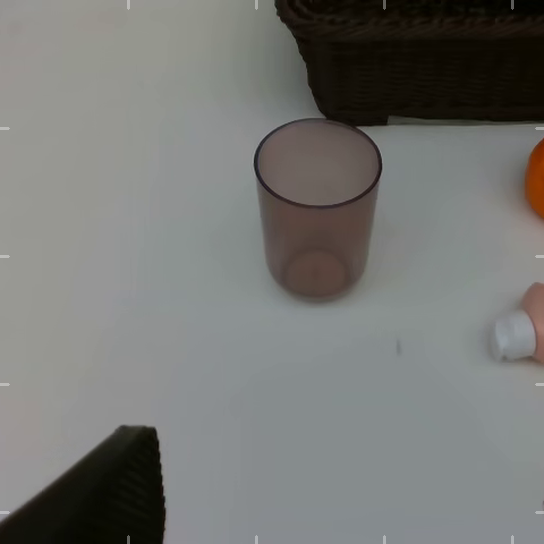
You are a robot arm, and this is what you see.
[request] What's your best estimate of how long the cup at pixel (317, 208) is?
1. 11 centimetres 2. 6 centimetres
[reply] 1
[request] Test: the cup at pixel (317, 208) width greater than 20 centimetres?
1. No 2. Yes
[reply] 1
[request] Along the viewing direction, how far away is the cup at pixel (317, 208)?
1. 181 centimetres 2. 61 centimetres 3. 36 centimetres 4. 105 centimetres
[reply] 3
